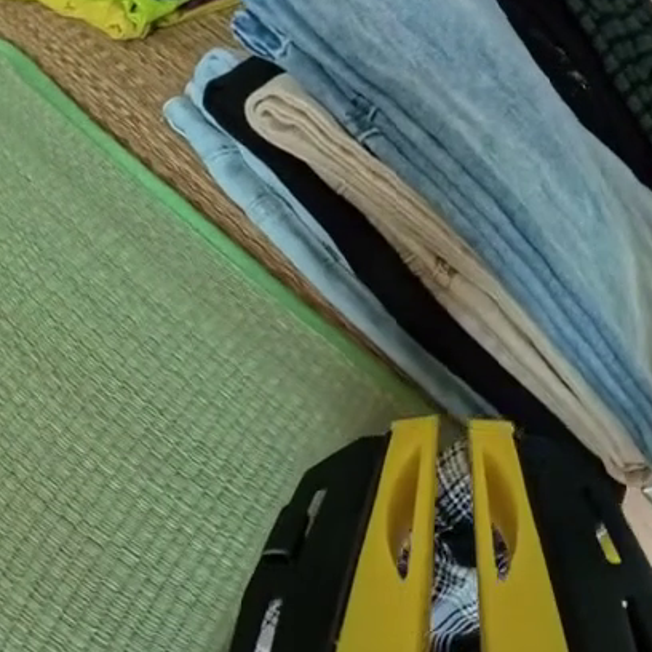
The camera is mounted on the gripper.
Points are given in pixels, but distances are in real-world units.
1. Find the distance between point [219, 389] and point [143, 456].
Around 2.1 inches.
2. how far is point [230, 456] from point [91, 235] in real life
About 6.0 inches apart.
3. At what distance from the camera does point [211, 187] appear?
I'd say 12.1 inches.
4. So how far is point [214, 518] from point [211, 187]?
The distance is about 8.3 inches.
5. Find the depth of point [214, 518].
It's 8.2 inches away.
